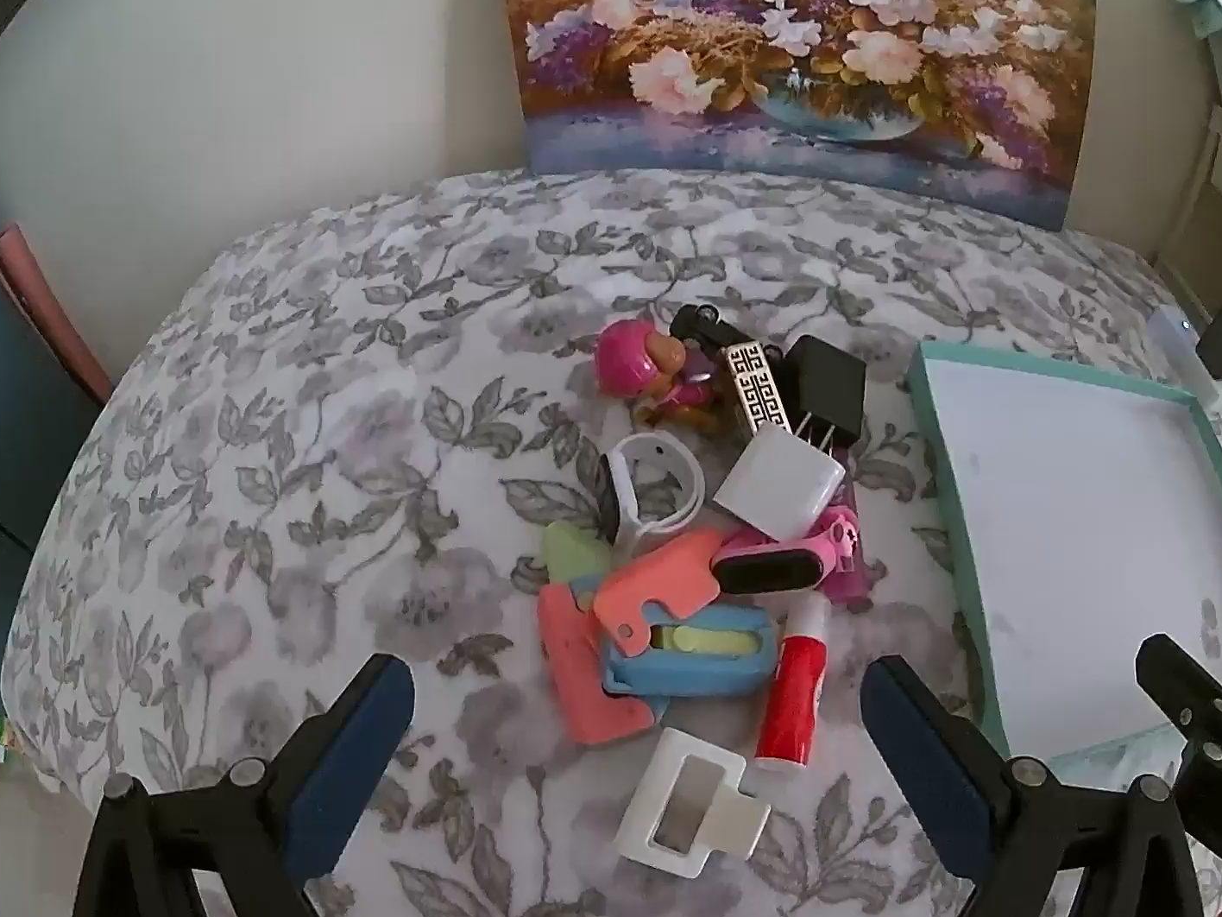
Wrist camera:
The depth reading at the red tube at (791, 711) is 17.5 centimetres.
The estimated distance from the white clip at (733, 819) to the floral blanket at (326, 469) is 28.5 centimetres.
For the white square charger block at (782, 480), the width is 4.0 centimetres.
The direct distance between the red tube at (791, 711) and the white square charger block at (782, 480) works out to 8.9 centimetres.
